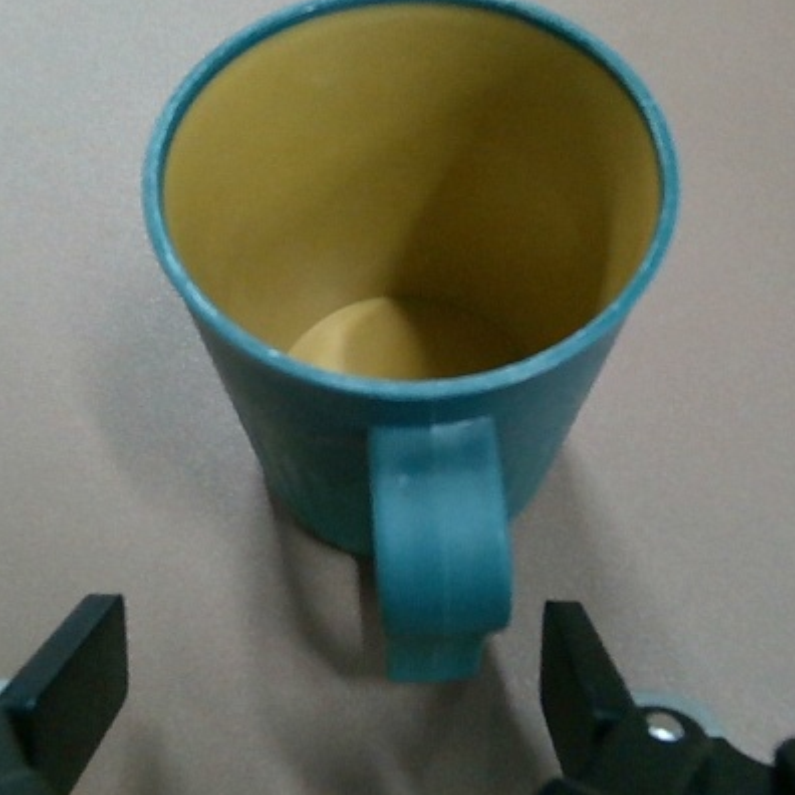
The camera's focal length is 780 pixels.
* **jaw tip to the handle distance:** 0.077 metres
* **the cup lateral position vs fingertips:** right 0.016 metres
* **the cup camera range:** 0.177 metres
